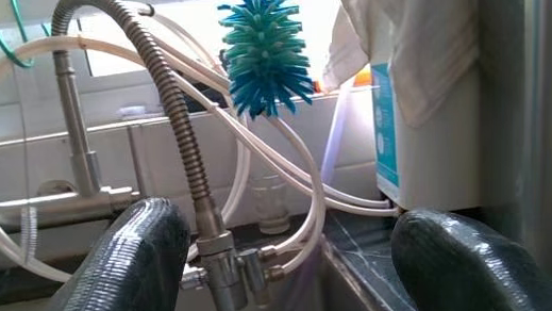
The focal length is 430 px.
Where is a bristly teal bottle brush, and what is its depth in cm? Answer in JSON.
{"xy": [267, 65], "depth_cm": 27.5}
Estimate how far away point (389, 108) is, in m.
0.356
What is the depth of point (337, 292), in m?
0.349
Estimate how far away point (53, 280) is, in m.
0.384
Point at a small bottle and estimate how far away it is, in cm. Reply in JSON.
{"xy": [269, 190], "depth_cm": 41.7}
